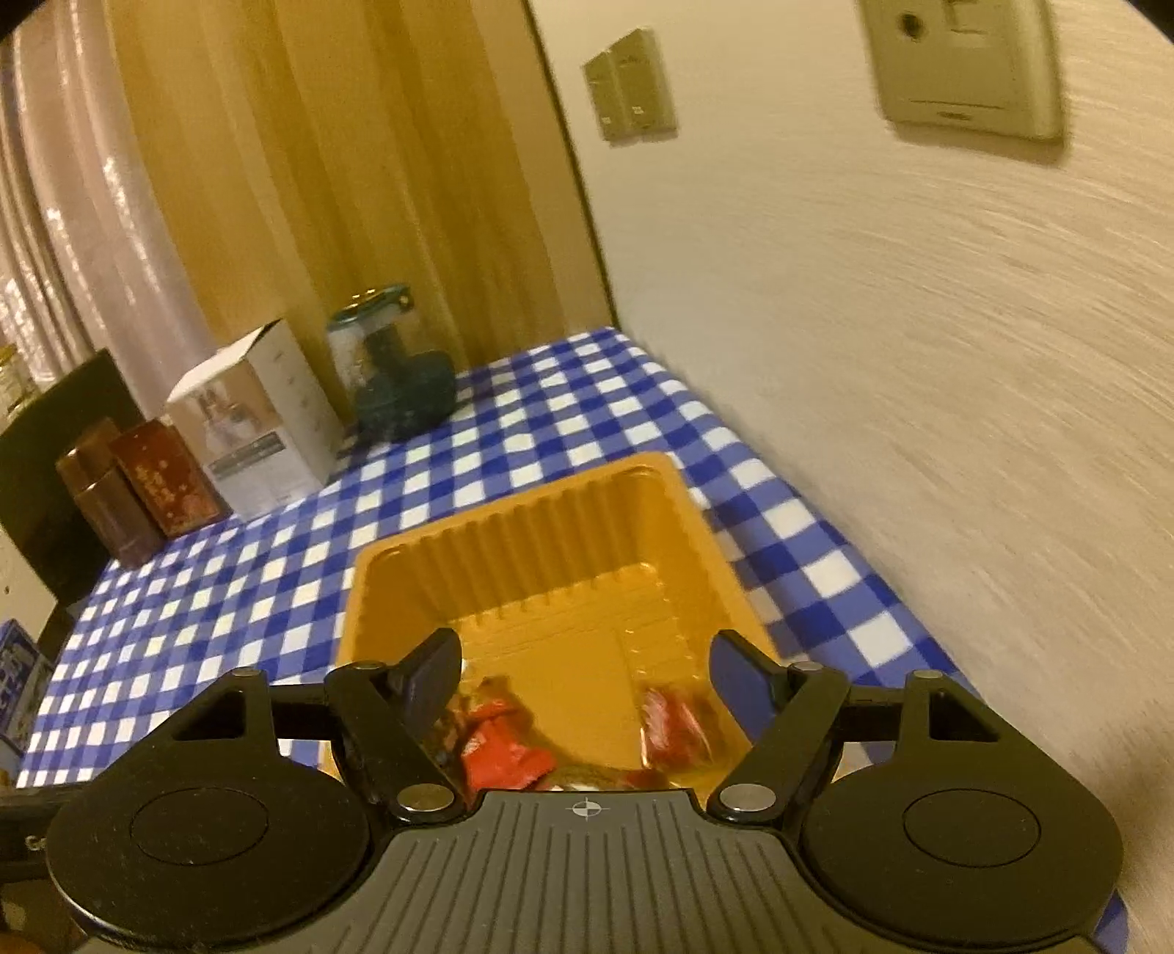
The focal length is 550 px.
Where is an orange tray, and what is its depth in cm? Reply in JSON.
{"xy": [585, 588], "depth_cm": 36.0}
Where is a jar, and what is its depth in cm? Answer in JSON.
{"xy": [397, 379], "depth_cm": 57.1}
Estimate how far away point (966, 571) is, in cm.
21.5
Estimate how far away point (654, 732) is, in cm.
25.5
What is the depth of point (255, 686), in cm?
7.6
